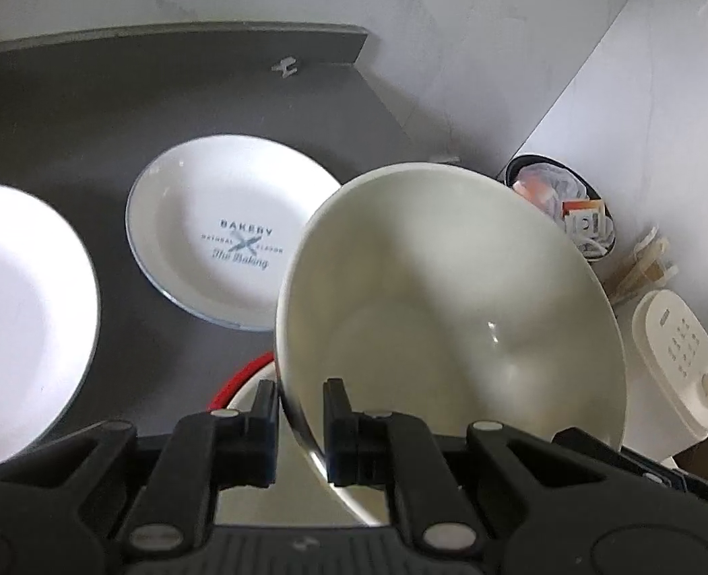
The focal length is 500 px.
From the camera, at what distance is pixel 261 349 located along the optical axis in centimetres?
33.7

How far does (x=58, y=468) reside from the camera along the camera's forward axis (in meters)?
0.074

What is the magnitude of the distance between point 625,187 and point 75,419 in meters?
0.956

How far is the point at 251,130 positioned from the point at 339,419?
390 millimetres

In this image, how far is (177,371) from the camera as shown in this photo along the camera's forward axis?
0.305m

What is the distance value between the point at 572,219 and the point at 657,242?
0.152 m

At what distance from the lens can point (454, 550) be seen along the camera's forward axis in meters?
0.059

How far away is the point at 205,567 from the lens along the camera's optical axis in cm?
5.3

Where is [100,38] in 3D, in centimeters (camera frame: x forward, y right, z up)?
(37.7, -23.0, 23.1)

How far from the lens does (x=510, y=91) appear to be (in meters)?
0.825

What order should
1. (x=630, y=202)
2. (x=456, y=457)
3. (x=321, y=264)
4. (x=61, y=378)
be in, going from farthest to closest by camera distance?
1. (x=630, y=202)
2. (x=61, y=378)
3. (x=321, y=264)
4. (x=456, y=457)

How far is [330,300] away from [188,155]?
9.22 inches

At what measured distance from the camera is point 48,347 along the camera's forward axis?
0.267 metres

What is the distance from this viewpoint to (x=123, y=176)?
0.365 m

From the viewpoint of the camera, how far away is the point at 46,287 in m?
0.281

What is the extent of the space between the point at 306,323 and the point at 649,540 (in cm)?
13.4

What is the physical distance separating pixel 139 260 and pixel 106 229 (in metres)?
0.063

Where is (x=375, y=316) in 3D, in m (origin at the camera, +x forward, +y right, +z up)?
(0.219, 0.009, -0.013)

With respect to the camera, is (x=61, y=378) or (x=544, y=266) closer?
(x=544, y=266)

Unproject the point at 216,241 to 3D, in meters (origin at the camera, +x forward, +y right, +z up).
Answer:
(0.361, -0.102, 0.034)

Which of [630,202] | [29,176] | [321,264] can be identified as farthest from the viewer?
[630,202]

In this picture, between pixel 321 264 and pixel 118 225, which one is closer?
pixel 321 264
